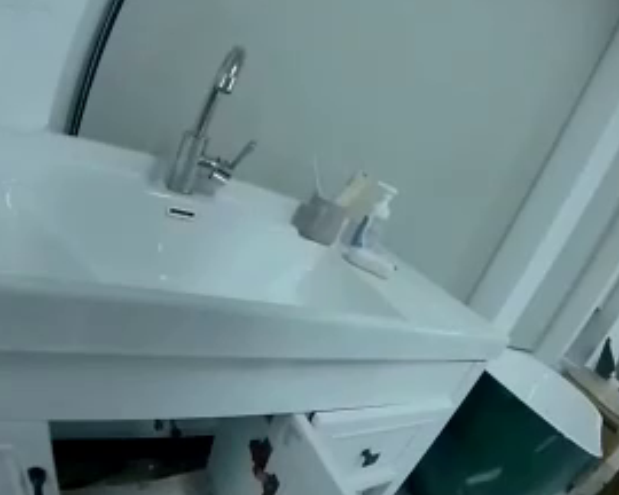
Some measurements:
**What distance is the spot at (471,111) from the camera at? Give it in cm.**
108.1cm

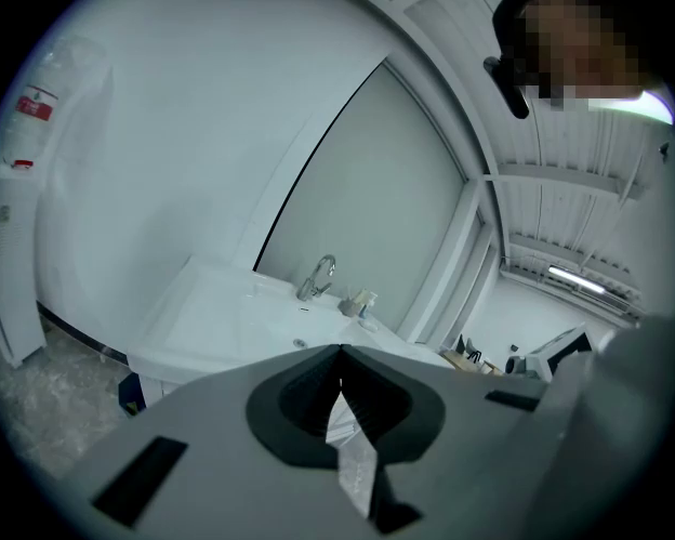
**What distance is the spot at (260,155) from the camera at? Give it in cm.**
53.6cm

